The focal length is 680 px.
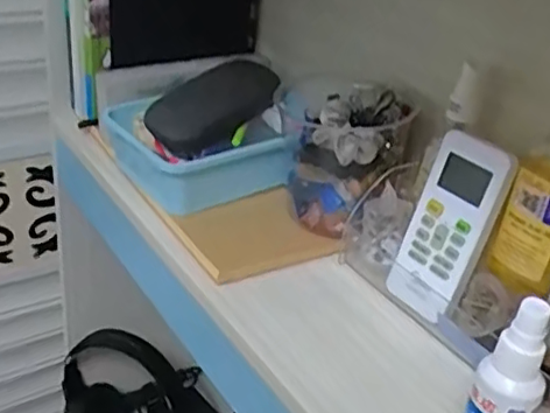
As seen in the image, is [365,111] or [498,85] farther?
[365,111]

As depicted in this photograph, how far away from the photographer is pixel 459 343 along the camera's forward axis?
468mm

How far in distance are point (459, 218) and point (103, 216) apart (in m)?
0.620

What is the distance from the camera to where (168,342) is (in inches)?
47.31

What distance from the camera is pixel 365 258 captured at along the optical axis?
543 mm

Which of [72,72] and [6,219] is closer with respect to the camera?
[72,72]

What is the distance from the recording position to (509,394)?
351 mm

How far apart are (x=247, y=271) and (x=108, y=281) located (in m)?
0.597

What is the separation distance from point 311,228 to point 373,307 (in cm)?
8.3

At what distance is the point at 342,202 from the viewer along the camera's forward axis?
55.4 centimetres

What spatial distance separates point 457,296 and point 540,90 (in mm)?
148

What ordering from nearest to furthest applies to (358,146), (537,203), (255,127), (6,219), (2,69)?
(537,203)
(358,146)
(255,127)
(2,69)
(6,219)

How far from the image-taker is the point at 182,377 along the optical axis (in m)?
1.051

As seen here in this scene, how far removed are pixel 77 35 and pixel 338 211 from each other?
0.315m

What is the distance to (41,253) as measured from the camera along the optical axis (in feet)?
3.268

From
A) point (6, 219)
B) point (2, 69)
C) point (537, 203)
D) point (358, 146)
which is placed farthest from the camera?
point (6, 219)

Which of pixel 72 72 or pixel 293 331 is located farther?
pixel 72 72

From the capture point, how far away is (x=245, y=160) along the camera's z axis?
1.932 feet

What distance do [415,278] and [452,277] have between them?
0.031 m

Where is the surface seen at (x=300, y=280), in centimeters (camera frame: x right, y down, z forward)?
(2.0, 6.0, 55.2)

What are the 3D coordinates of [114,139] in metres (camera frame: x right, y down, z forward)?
(-0.150, -0.063, 0.635)

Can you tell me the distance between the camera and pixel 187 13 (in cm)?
66.2

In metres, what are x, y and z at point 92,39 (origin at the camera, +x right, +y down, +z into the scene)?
(-0.178, -0.163, 0.661)
